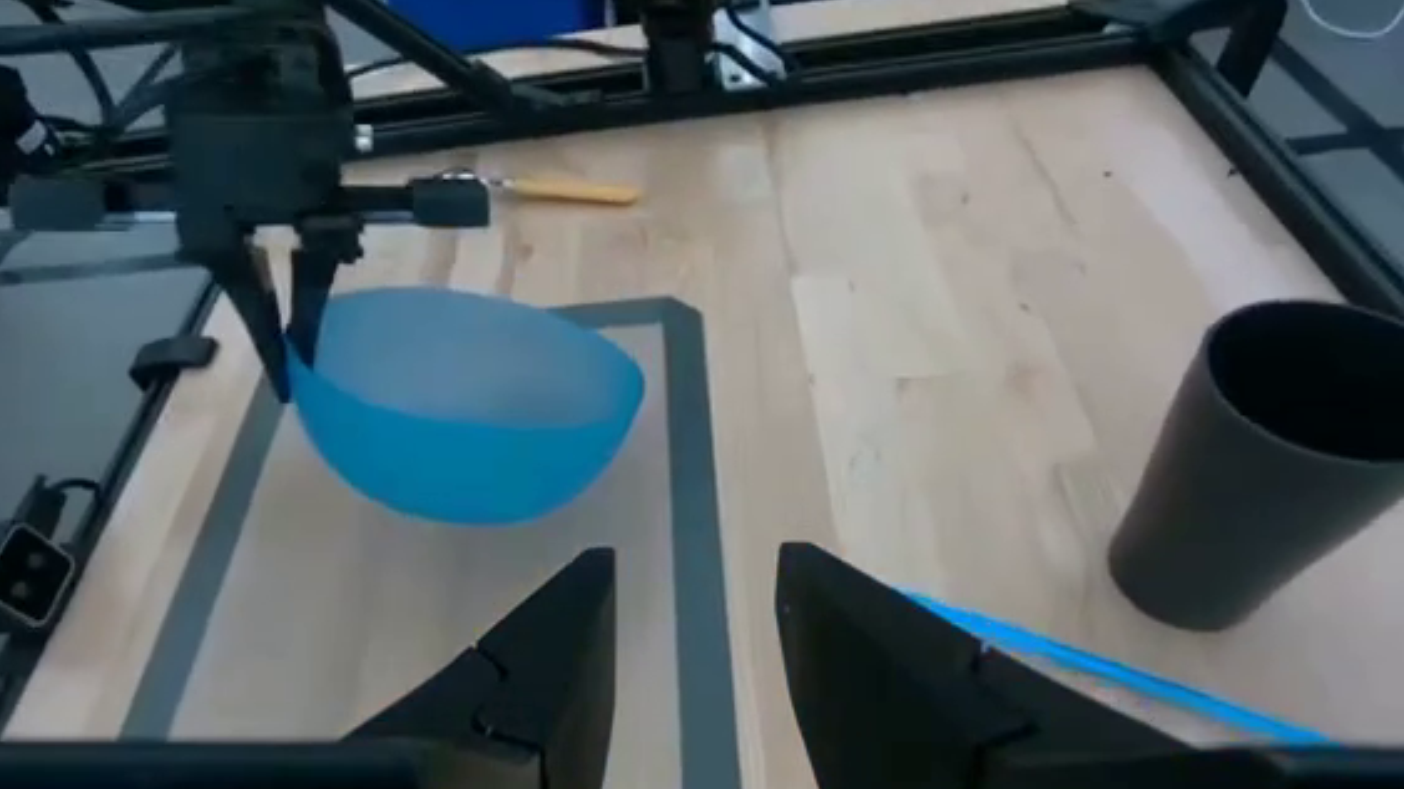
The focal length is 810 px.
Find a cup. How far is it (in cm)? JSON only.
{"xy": [1275, 471], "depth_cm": 25.8}
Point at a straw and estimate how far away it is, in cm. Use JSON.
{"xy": [1111, 670], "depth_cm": 33.7}
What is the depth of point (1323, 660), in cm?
32.9
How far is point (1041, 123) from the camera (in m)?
0.595
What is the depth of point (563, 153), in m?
0.665
